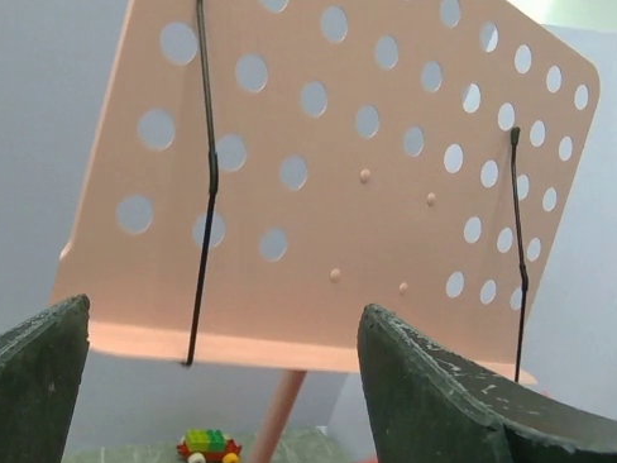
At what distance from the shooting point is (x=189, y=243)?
0.281 meters

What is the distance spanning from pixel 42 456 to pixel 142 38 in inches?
7.81

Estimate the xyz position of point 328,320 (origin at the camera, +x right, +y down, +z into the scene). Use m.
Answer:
(0.012, 0.057, 0.354)

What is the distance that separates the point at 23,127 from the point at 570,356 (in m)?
0.835

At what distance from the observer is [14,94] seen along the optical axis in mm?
614

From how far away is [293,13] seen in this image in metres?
0.295

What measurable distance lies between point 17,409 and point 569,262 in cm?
91.1

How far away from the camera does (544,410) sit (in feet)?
0.265

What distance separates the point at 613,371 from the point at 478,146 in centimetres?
57.5

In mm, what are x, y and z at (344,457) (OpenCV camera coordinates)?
(70, 453, 1097)

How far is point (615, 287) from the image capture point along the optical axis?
2.741 feet

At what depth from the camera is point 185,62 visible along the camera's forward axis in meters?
0.264

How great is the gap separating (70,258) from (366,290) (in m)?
0.196

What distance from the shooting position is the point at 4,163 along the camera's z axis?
0.630 metres

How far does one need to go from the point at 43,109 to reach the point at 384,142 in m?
0.478

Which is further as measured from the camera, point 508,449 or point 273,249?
point 273,249

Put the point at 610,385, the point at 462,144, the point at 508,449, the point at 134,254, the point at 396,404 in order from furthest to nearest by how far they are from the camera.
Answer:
1. the point at 610,385
2. the point at 462,144
3. the point at 134,254
4. the point at 396,404
5. the point at 508,449

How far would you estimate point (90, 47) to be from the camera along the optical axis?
651 mm

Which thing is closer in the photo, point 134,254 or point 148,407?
point 134,254

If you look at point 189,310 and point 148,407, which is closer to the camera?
point 189,310

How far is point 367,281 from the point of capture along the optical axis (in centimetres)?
36.9

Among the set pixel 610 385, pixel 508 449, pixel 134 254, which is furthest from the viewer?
pixel 610 385

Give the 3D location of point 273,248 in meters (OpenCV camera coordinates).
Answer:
(-0.021, 0.010, 0.318)
